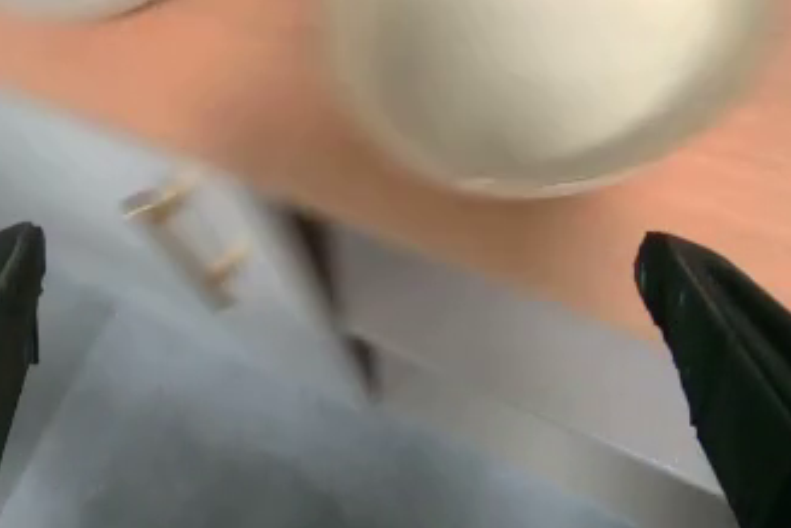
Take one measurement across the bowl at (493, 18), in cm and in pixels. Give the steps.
True size ≈ 13.9 cm
Endpoints: (324, 18), (770, 18)
Apparent size = 770 - 324 = 446 px
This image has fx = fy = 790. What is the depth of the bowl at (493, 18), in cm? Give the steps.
Distance = focal length · true size / apparent size = 790 · 13.9 / 446 = 24.6 cm
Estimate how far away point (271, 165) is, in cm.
26.7
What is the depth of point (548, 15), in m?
0.268
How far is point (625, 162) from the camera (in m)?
0.238
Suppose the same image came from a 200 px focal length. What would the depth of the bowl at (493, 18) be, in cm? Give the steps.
Distance = focal length · true size / apparent size = 200 · 13.9 / 446 = 6.2 cm
